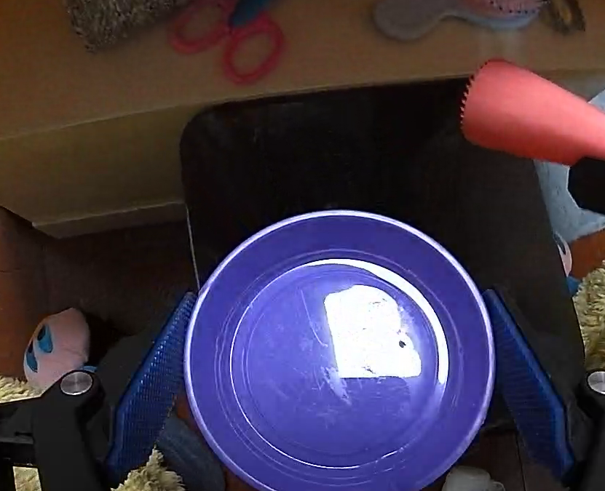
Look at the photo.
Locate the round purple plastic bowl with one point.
338,364
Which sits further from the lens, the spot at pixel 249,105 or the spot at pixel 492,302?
the spot at pixel 249,105
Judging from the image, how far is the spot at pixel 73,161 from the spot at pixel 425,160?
8.2 inches
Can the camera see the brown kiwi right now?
no
